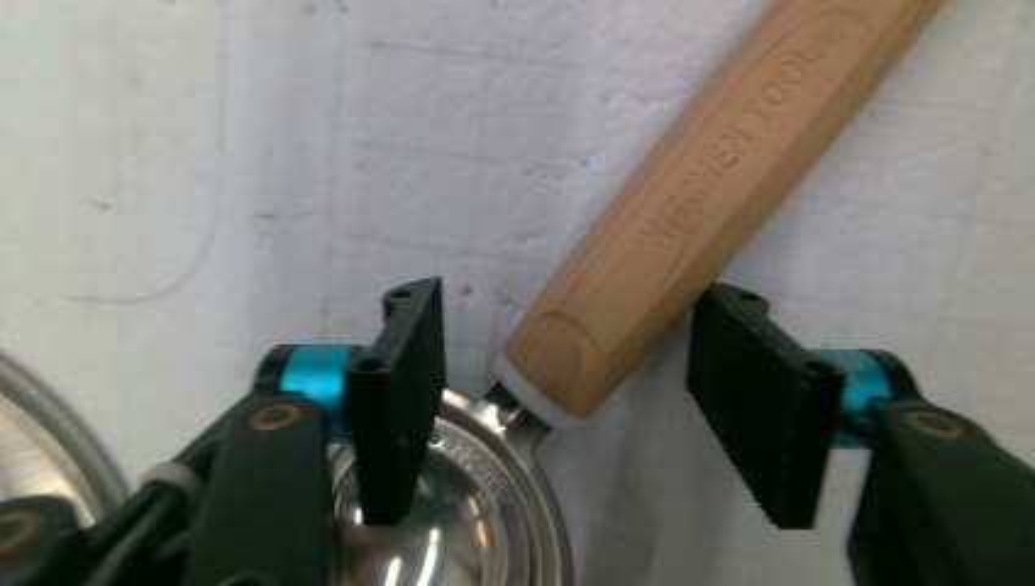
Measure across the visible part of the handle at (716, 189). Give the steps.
True size ≈ 2.3 cm
Opposite edges: (660, 142), (759, 225)
Apparent size = √((759 − 660)² + (225 − 142)²) = 129 px
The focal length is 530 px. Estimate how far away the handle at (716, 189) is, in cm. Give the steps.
Distance from the camera = focal length × true size ÷ apparent size = 530 × 2.3 ÷ 129 = 9.4 cm
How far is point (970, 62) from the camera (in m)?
0.096
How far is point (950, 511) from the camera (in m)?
0.050
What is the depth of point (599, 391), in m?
0.096
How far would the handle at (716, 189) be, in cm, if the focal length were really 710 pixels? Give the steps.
Distance from the camera = focal length × true size ÷ apparent size = 710 × 2.3 ÷ 129 = 12.7 cm
